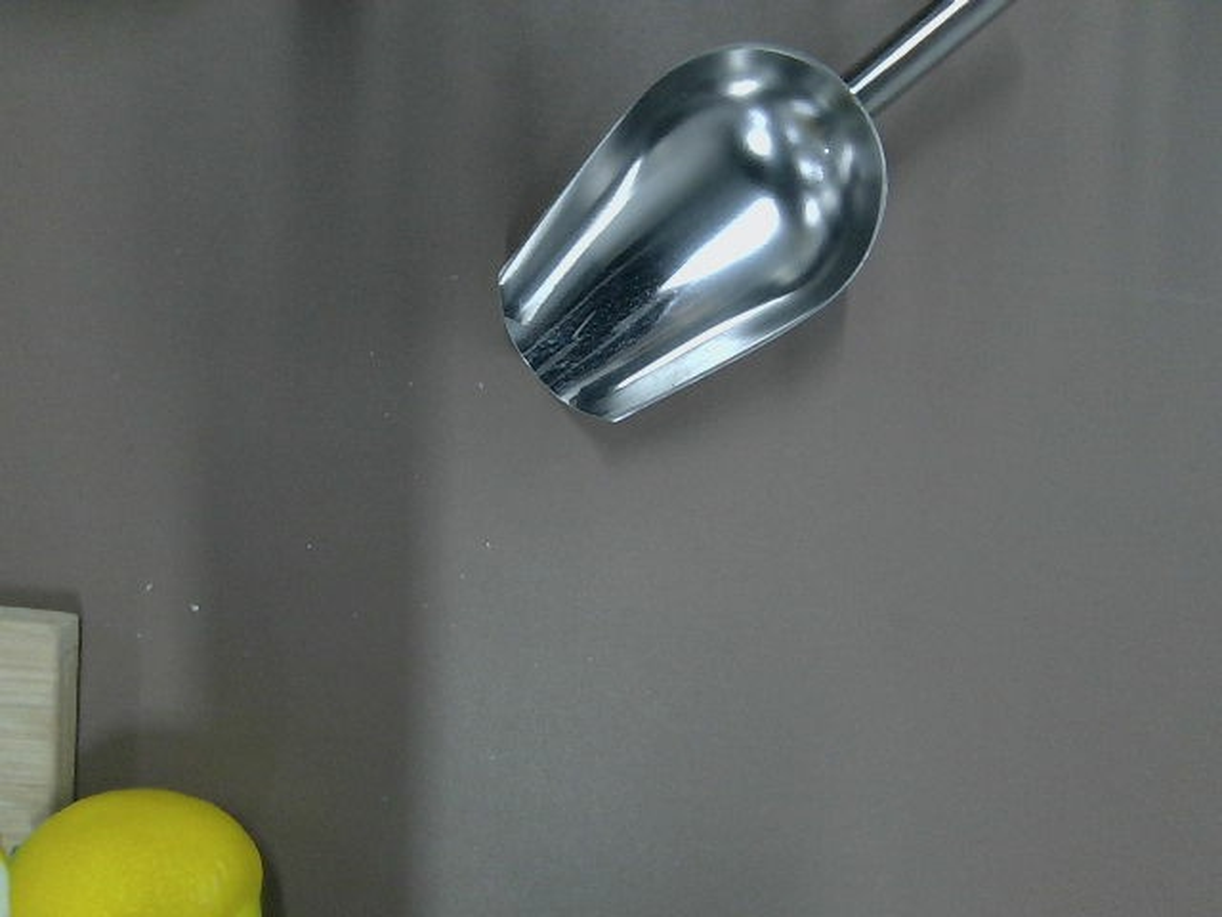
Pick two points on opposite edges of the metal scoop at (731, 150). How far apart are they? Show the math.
True span: about 9.5 cm
Edges: (658, 82), (858, 268)
Span in pixels = sqrt((858 - 658)^2 + (268 - 82)^2) = 273 px
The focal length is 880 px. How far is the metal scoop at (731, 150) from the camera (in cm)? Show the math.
Depth = focal length * true span / span in pixels = 880 * 9.5 / 273 = 30.6 cm
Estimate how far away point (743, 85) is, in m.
0.311
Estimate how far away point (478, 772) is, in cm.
36.0
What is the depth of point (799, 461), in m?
0.355
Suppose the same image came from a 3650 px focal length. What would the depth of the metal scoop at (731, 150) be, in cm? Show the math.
Depth = focal length * true span / span in pixels = 3650 * 9.5 / 273 = 127.0 cm
